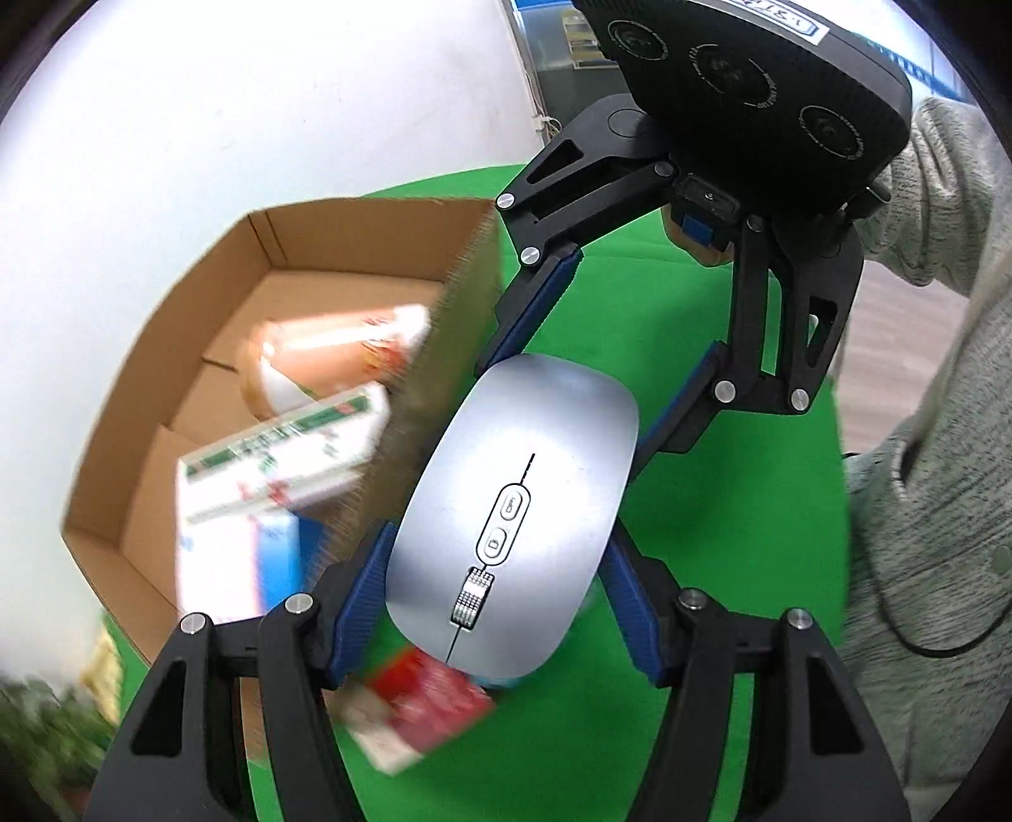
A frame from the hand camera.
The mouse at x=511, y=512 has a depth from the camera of 4.1 inches.
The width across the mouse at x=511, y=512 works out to 2.2 inches.
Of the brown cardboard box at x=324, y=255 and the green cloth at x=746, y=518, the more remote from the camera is the brown cardboard box.
